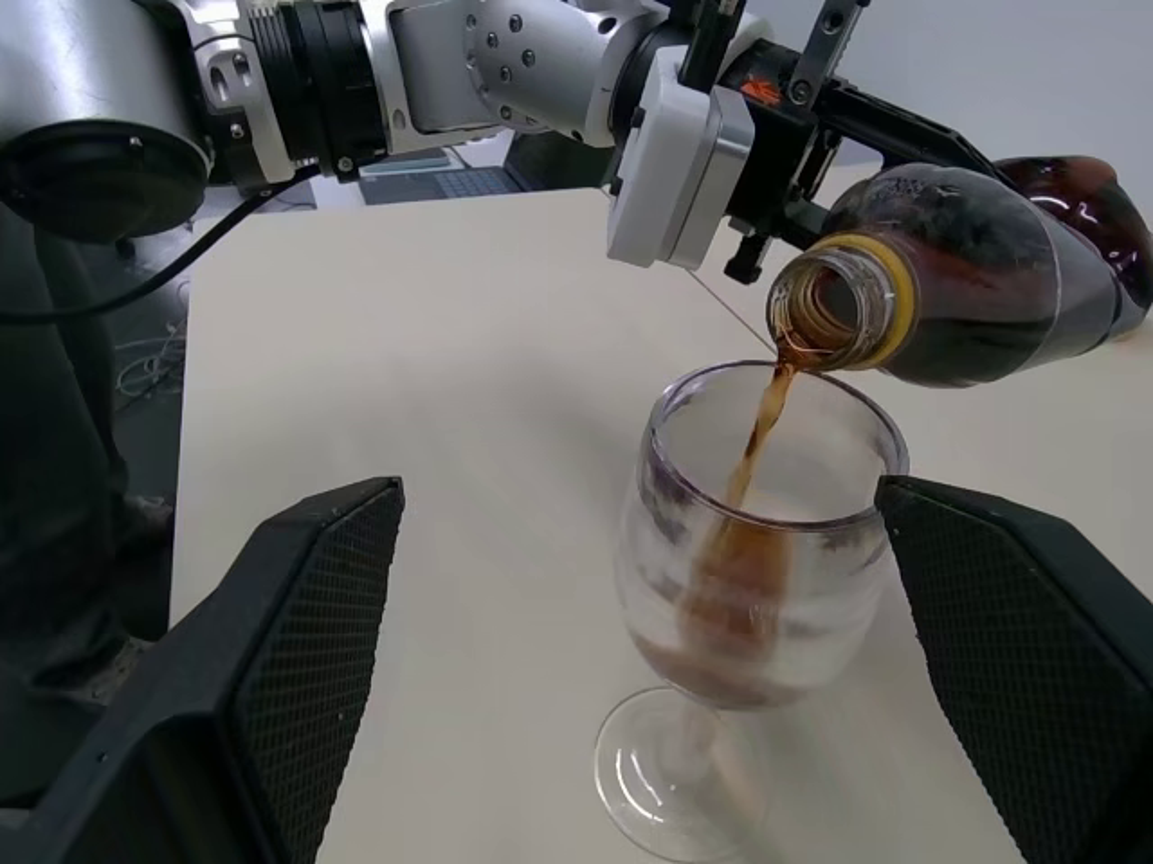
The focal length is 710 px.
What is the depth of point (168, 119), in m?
0.24
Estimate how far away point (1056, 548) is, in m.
0.07
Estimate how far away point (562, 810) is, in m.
0.25
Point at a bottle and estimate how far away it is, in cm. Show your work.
Position in the image: (943, 283)
Edges: (948, 386), (977, 173)
Apparent span = √((977 − 948)² + (386 − 173)²) = 215 px
Actual span ≈ 5.1 cm
Distance from the camera = focal length × actual span / apparent span = 710 × 5.1 / 215 = 16.8 cm
